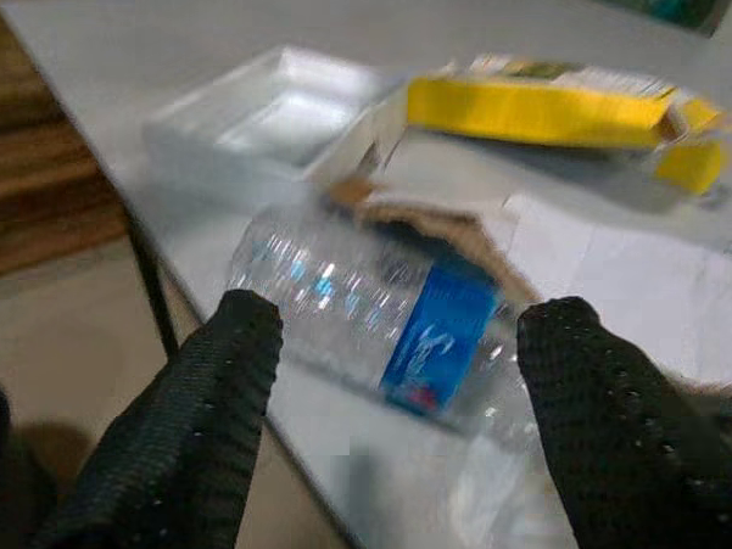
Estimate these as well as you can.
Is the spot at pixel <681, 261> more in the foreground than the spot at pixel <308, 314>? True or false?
False.
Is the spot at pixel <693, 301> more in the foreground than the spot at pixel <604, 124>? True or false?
True.
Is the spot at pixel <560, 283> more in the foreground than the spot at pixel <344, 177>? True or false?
True.
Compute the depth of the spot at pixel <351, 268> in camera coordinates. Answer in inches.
7.3
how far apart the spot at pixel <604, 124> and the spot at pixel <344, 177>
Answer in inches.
6.1
